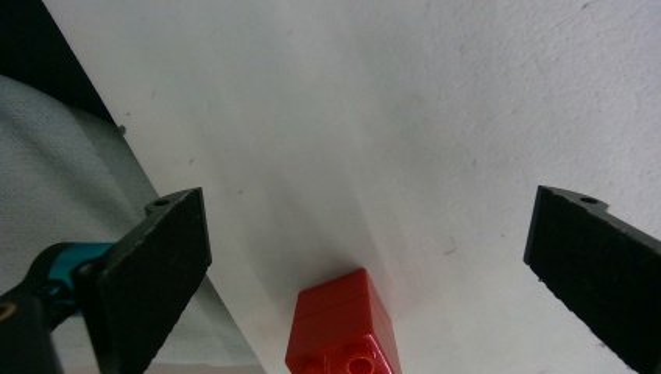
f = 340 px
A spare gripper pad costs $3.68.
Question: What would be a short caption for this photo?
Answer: Gripper above a red toy brick

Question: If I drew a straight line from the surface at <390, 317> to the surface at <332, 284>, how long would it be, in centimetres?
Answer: The distance is about 3.2 centimetres.

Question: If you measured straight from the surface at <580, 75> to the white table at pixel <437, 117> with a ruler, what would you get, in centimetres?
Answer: The distance is about 5.3 centimetres.

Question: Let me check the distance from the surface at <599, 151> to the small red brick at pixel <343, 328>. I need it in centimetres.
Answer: Close to 11.7 centimetres.

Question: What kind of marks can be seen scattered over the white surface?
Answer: Small dark specks and scuffs are scattered over it.

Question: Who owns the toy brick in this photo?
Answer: The photo can't tell us who owns it.

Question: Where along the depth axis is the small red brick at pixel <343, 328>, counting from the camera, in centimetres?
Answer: It's roughly 11.3 centimetres from the lens.

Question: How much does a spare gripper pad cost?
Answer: A spare gripper pad costs $3.68.

